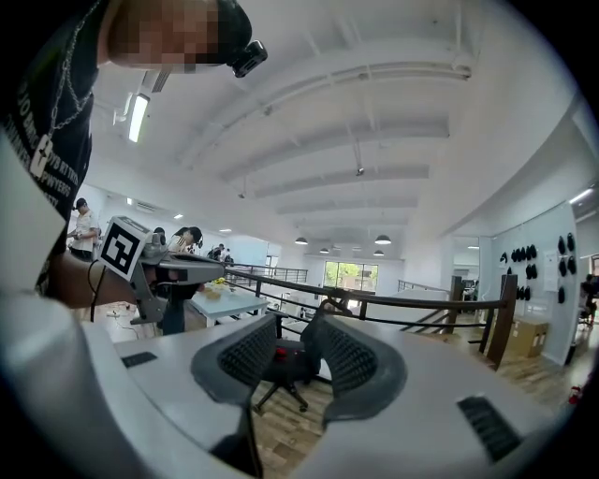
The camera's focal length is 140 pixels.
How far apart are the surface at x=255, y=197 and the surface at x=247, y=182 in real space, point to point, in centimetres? About 77.6 centimetres, straight-line.
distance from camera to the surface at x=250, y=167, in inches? About 131.6 inches from the camera.
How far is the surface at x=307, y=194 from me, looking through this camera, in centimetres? Close to 469.5 centimetres.
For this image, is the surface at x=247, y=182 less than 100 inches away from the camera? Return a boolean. False
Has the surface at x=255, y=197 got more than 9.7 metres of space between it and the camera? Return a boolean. False
